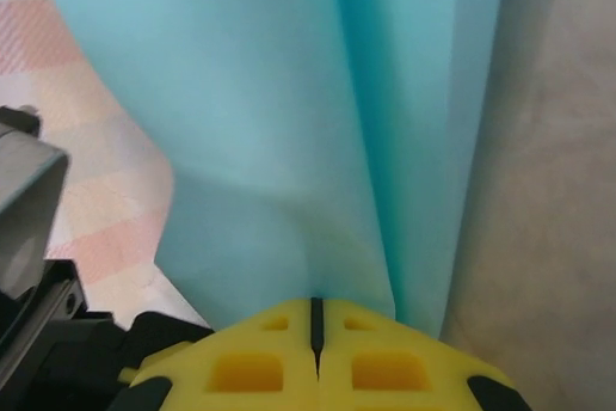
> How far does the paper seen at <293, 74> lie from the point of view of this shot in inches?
3.5 inches.
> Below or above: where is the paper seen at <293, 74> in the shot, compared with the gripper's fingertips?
In the shot, the paper seen at <293, 74> is above the gripper's fingertips.
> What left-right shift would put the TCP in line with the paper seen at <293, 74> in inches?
0.2 inches left.
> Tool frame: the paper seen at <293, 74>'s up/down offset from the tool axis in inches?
1.8 inches up in the tool frame.
